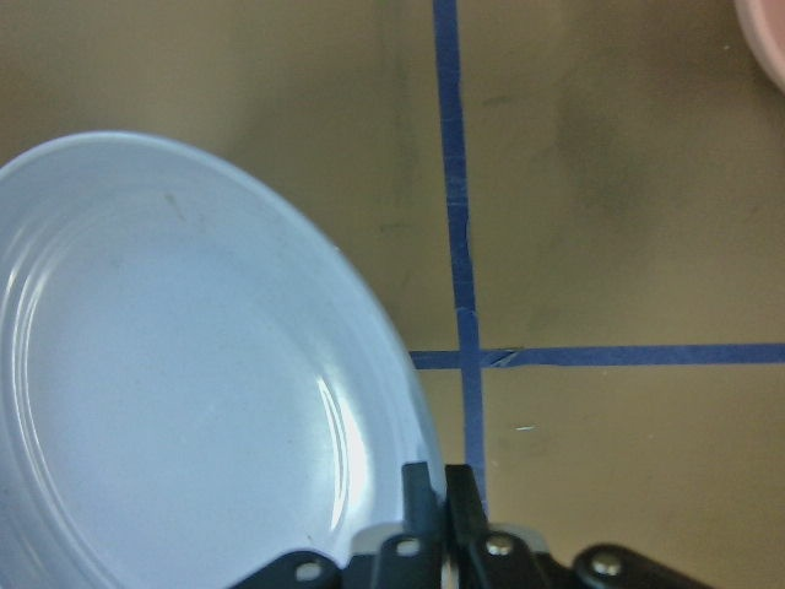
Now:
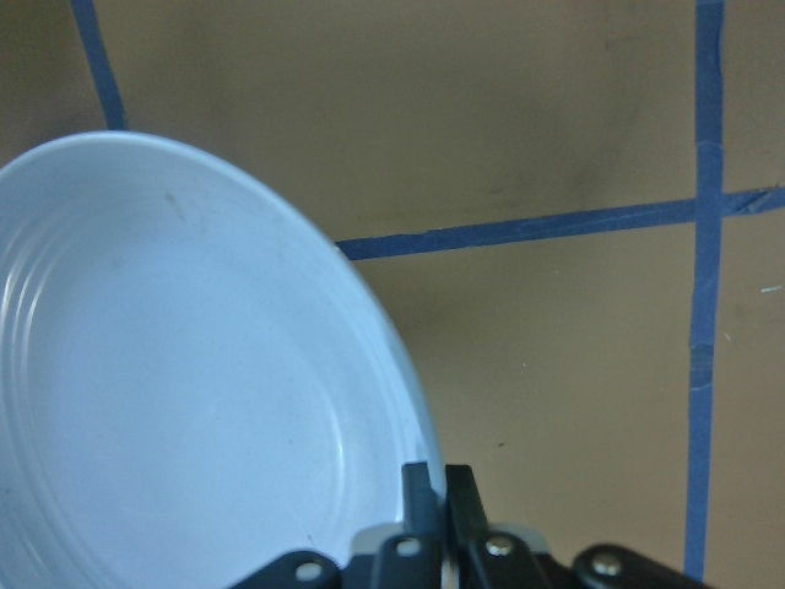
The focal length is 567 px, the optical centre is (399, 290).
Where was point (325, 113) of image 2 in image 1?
hidden
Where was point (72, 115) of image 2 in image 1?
hidden
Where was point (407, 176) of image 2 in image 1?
hidden
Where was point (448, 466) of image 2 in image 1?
on the gripper
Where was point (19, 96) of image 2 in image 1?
out of view
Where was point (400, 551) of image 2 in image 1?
on the gripper
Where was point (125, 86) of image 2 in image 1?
hidden
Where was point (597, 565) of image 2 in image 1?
on the gripper
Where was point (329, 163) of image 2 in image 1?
hidden
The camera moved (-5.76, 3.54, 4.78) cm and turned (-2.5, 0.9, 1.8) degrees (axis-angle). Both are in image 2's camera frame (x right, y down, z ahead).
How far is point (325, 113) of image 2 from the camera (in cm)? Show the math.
In image 1: hidden, so can't triangulate
Estimated depth ≈ 23.6 cm
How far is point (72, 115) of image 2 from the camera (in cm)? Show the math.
In image 1: hidden, so can't triangulate
Estimated depth ≈ 25.0 cm
